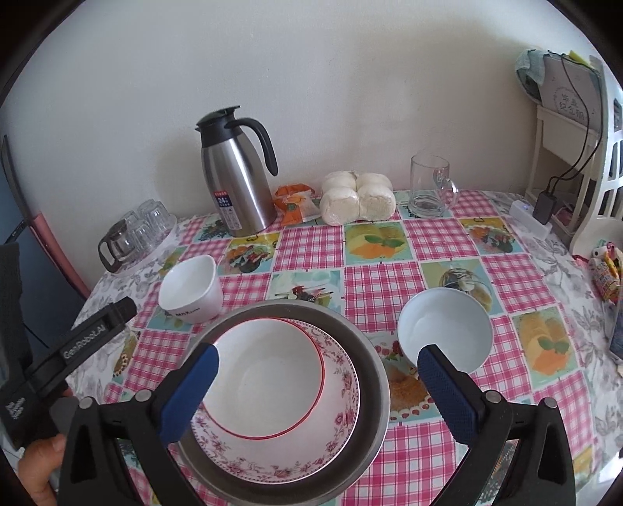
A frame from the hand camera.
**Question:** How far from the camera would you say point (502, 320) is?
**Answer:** Approx. 258 mm.

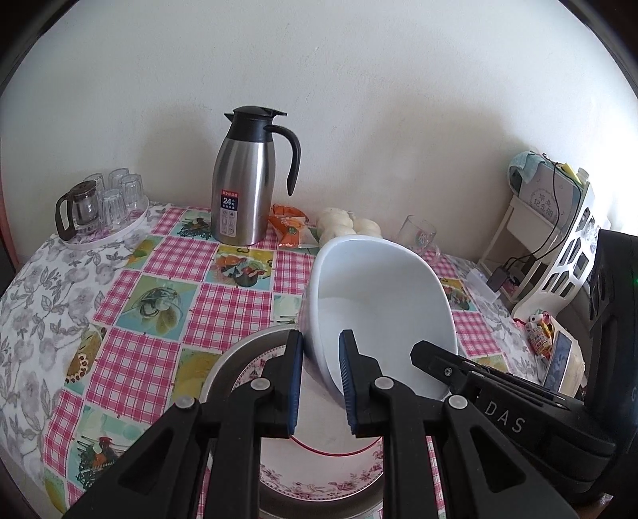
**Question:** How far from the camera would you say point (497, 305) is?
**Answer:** Approx. 559 mm.

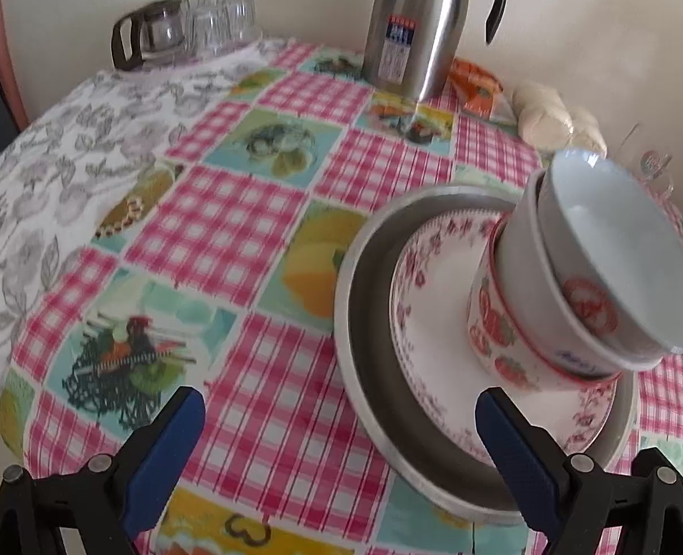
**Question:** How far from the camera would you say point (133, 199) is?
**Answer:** Approx. 279 mm.

